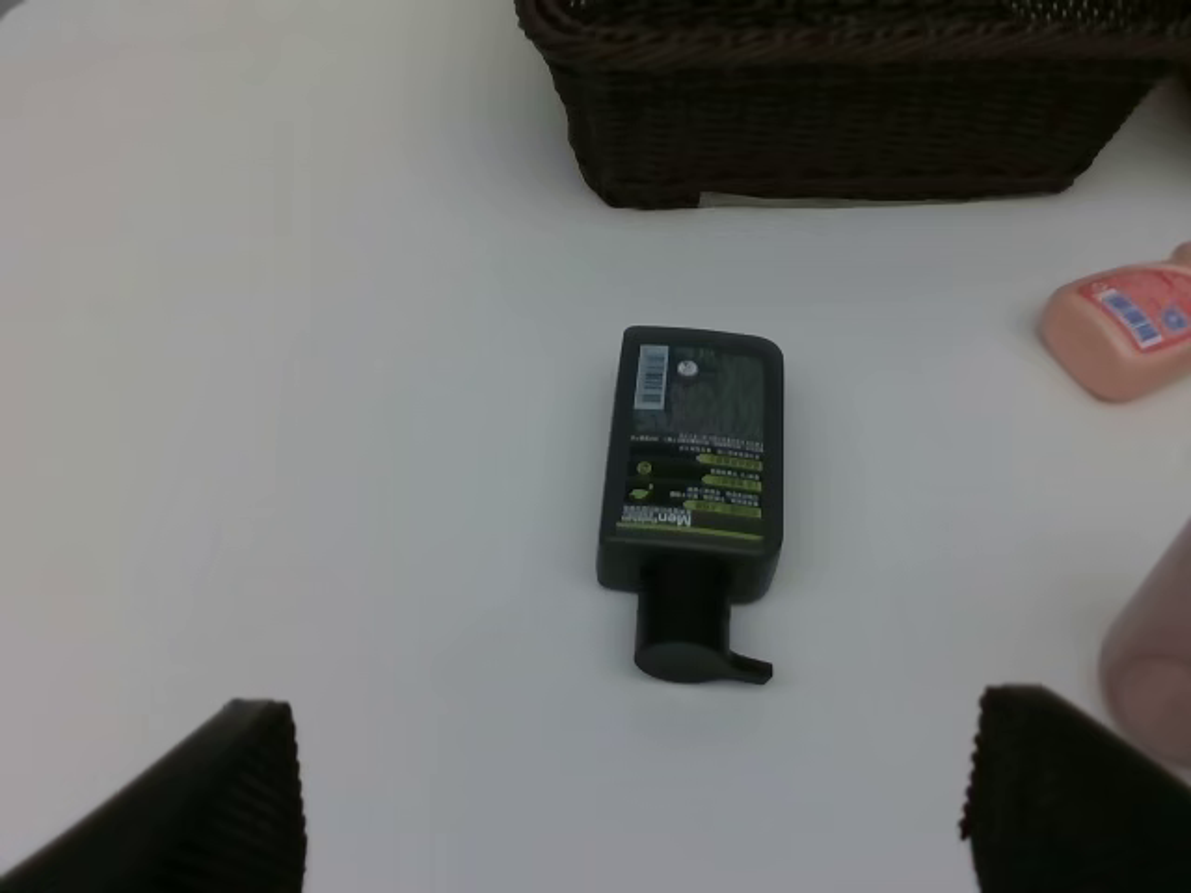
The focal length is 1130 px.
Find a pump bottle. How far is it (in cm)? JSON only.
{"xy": [693, 462], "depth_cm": 40.4}
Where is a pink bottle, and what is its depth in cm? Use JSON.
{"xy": [1123, 328], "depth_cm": 44.6}
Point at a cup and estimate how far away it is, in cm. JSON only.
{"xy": [1152, 642], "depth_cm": 36.0}
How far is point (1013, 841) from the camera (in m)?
0.11
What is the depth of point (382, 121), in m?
0.56
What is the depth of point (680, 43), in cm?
42.8
